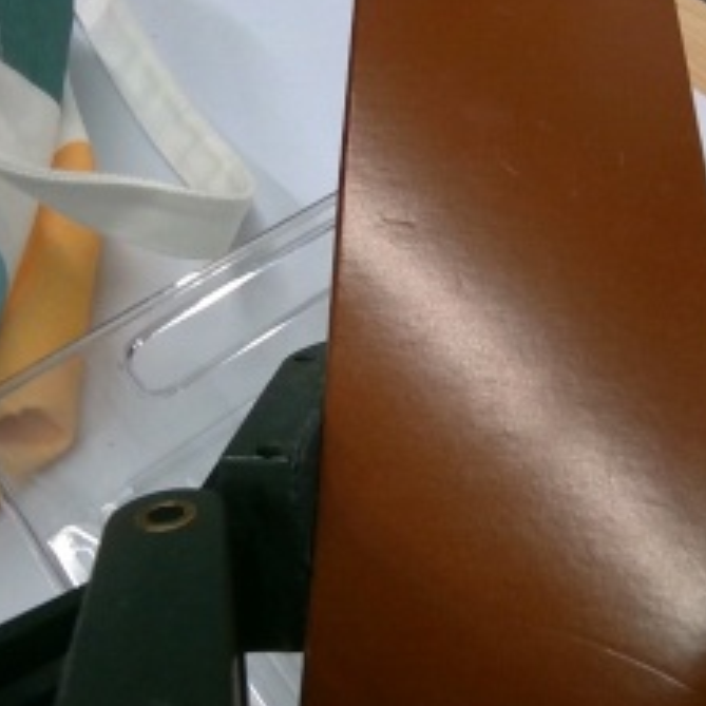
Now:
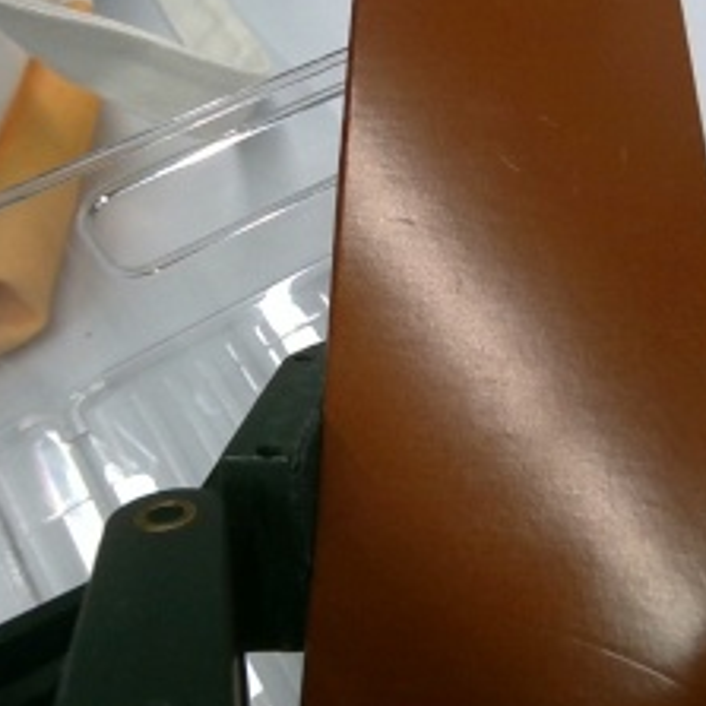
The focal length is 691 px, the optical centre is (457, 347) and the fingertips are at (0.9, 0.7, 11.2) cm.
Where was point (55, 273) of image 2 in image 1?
[79, 394]
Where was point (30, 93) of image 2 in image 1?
[41, 234]
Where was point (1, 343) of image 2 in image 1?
[34, 461]
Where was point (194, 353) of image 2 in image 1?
[214, 456]
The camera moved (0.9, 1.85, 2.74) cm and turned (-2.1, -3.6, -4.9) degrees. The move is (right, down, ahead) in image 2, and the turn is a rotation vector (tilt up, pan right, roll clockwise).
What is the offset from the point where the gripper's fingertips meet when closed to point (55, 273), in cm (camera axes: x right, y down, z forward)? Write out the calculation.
Same point in image 1: (79, 394)
Lens distortion: small
With the camera's turn undone = (79, 394) rotated by (2.1, 3.6, 4.9) degrees = (132, 338)
Parallax in x = 132 - 55 = 77 px
Pixels from centre = 132 - 457 = -325 px
Depth = (focal length · move right - pixels from centre · move ahead) / parallax = (691 · 0.9 - (-325) · 2.74) / 77 = (621.9 - (-890.5)) / 77 = 1512.4 / 77 = 19.6 cm
Right of the camera = (x - centre x) · depth / focal length = (55 - 457) · 19.6 / 691 = -11.4 cm
Down from the camera = (y - centre y) · depth / focal length = (273 - 347) · 19.6 / 691 = -2.1 cm
From the fingertips = (right, down, depth) - fingertips = (-11.4, -2.1, 19.6) - (0.9, 0.7, 11.2) = (-12.3, -2.8, 8.4) cm
Would the fingertips close on that exact spot? no
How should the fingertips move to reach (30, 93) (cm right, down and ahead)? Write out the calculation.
Same point in image 1: (41, 234)
Lens distortion: small
With the camera's turn undone = (41, 234) rotated by (2.1, 3.6, 4.9) degrees = (107, 180)
Parallax in y = 180 - 93 = 87 px
Pixels from centre = 180 - 347 = -167 px
Depth = (focal length · move down - pixels from centre · move ahead) / parallax = (691 · 1.85 - (-167) · 2.74) / 87 = (1278.35 - (-457.58)) / 87 = 1735.93 / 87 = 20.0 cm
Right of the camera = (x - centre x) · depth / focal length = (30 - 457) · 20.0 / 691 = -12.4 cm
Down from the camera = (y - centre y) · depth / focal length = (93 - 347) · 20.0 / 691 = -7.4 cm
From the fingertips = (right, down, depth) - fingertips = (-12.4, -7.4, 20.0) - (0.9, 0.7, 11.2) = (-13.3, -8.1, 8.8) cm
Would the fingertips close on that exact spot? no
